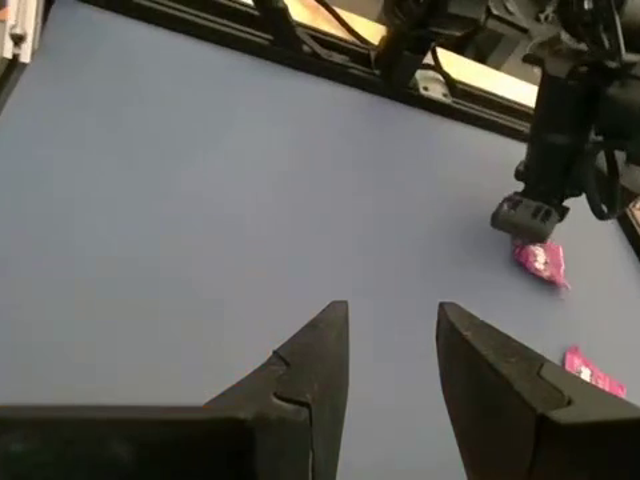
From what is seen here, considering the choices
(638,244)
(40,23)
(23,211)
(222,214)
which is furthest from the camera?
(638,244)

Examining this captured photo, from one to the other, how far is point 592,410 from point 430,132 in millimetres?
513

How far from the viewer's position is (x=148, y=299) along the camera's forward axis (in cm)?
29.9

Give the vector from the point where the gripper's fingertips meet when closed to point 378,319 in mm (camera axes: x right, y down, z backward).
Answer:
(29, 47, -245)

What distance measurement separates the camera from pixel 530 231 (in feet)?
1.252

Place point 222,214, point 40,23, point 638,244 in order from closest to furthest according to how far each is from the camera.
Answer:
point 222,214 → point 40,23 → point 638,244

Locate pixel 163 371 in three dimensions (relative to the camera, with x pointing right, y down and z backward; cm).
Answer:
(-9.7, 8.2, -27.6)

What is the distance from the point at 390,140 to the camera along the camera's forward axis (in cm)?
49.4

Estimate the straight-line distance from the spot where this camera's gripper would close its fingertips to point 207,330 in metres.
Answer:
0.219

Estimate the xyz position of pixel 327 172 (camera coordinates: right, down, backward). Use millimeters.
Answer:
(8, -66, -428)

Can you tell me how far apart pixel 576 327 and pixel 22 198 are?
1.654 feet

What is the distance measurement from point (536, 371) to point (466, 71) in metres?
0.682

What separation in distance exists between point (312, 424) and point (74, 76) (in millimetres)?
419

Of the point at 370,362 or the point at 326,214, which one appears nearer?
the point at 370,362

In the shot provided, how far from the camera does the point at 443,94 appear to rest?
56.4 cm

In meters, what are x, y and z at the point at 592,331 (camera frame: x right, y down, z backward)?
(0.295, 0.099, -0.440)

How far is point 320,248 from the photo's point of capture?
14.70 inches

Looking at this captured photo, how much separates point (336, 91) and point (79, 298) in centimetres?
35.3

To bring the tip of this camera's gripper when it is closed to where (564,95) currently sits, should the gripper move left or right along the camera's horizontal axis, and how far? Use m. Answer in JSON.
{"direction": "right", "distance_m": 0.185}

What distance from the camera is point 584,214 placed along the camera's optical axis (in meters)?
0.564

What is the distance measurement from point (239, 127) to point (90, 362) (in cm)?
24.4

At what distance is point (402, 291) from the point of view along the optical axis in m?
0.378

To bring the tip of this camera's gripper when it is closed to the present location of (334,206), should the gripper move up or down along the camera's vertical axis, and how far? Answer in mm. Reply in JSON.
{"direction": "up", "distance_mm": 51}

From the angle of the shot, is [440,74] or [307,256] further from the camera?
[440,74]

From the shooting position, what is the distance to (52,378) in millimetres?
255

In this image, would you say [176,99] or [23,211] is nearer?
[23,211]

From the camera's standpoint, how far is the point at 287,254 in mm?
358
